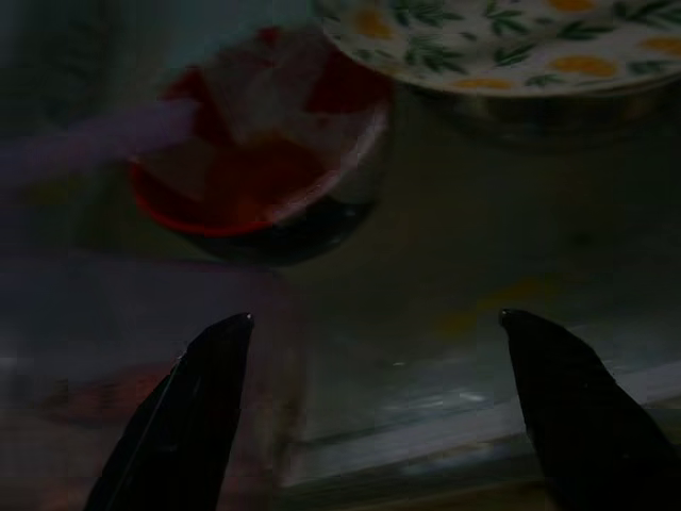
distance camera to the spot at pixel (150, 213): 161 mm.
true distance the spot at pixel (409, 371) to the spot at pixel (409, 415): 18 mm.
front-most of the spot at pixel (111, 465), the spot at pixel (336, 29): The spot at pixel (111, 465).
